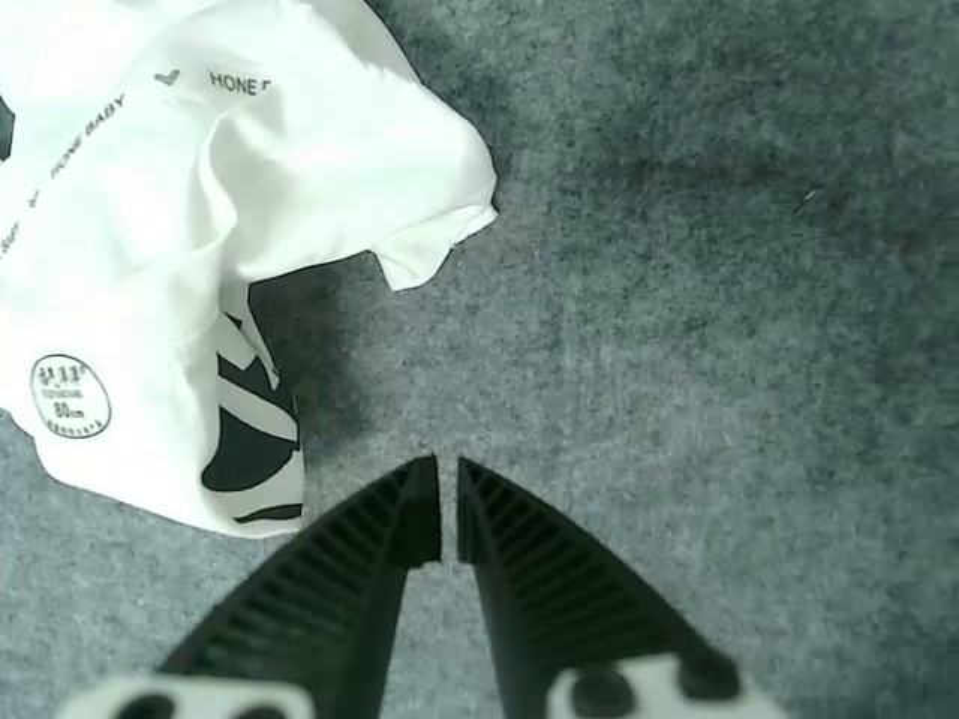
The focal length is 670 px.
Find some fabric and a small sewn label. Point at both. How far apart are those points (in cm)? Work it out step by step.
Fabric: pixel (241, 143), depth: about 16.4 cm
Small sewn label: pixel (71, 400), depth: about 16.5 cm
Difference across the image: about 7.5 cm
Depth difference = 16.5 - 16.4 = 0.1 cm
Total distance = sqrt(difference across the image^2 + depth difference^2) = sqrt(7.5^2 + 0.1^2) = 7.5 cm
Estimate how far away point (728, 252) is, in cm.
20.9
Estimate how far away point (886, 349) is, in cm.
20.9
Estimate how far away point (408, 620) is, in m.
0.246
